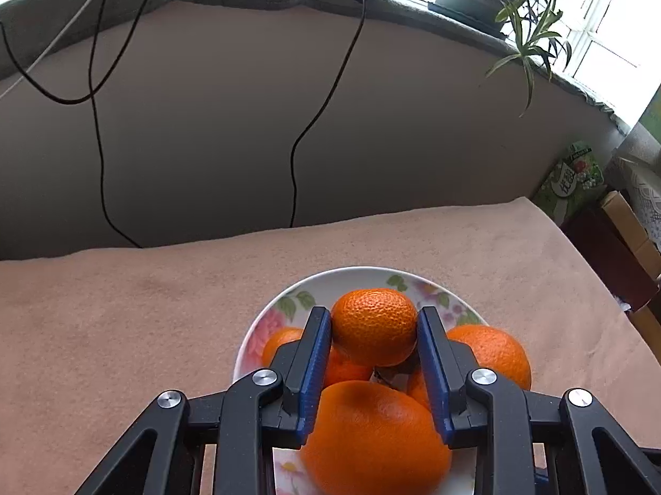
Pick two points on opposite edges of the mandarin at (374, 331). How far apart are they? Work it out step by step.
True size ~ 3.1 cm
Edge pixels: (373, 288), (376, 367)
Size in pixels = sqrt((376 - 373)**2 + (367 - 288)**2) = 79 px
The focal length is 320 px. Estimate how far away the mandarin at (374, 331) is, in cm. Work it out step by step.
Distance from the camera = focal length * true size / size in pixels = 320 * 3.1 / 79 = 12.6 cm
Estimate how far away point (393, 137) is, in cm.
44.0
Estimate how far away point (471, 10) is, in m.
0.40
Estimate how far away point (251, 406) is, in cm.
6.6
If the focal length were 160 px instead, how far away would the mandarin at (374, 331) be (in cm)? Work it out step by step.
Distance from the camera = focal length * true size / size in pixels = 160 * 3.1 / 79 = 6.3 cm
